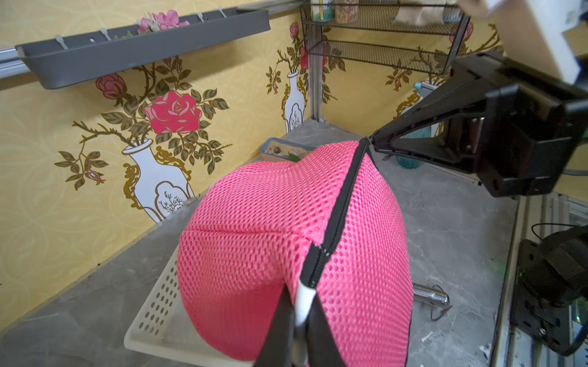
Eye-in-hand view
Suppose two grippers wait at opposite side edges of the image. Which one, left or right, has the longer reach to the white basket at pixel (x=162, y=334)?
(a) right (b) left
(a) right
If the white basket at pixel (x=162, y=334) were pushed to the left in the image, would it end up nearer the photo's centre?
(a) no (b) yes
(a) no
